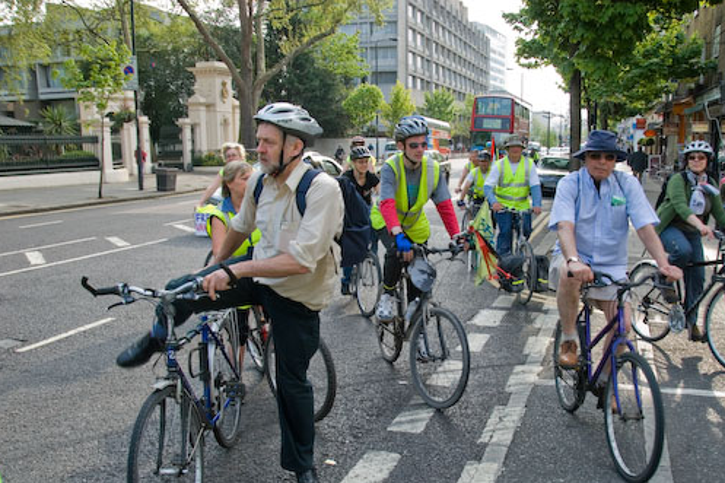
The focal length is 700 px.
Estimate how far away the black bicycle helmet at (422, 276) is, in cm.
513.3
